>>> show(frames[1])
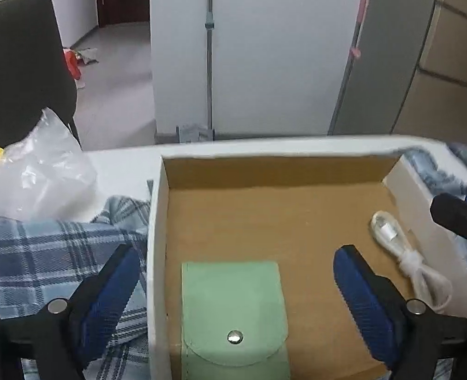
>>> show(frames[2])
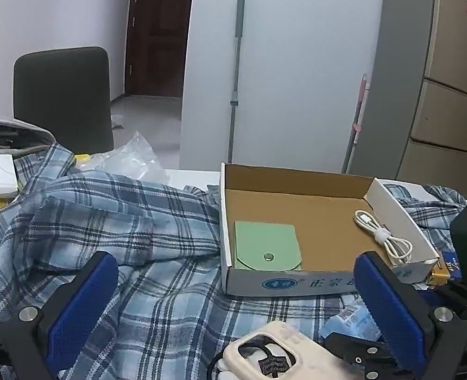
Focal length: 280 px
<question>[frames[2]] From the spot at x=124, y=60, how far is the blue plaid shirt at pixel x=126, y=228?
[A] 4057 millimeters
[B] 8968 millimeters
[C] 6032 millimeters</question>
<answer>A</answer>
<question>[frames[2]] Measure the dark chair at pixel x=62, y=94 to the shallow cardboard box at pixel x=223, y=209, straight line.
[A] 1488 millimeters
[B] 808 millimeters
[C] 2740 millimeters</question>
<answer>B</answer>
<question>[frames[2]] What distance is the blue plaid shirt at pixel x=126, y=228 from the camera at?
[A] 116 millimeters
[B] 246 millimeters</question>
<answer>B</answer>
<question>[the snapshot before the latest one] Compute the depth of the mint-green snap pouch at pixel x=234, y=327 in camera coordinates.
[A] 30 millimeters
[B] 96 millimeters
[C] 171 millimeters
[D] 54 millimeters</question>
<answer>C</answer>
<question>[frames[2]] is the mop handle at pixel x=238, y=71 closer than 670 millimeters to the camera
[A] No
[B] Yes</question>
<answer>A</answer>
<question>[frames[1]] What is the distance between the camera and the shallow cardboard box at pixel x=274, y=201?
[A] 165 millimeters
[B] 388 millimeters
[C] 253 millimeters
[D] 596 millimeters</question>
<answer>C</answer>
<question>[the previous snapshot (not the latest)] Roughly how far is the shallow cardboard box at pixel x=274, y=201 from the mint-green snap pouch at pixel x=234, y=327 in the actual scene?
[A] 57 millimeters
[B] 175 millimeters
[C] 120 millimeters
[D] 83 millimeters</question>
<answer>C</answer>
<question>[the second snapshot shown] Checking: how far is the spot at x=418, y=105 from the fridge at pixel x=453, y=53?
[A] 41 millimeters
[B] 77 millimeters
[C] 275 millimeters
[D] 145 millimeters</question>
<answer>C</answer>
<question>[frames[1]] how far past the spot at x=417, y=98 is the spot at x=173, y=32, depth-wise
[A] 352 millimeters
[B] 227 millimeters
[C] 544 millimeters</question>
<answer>B</answer>
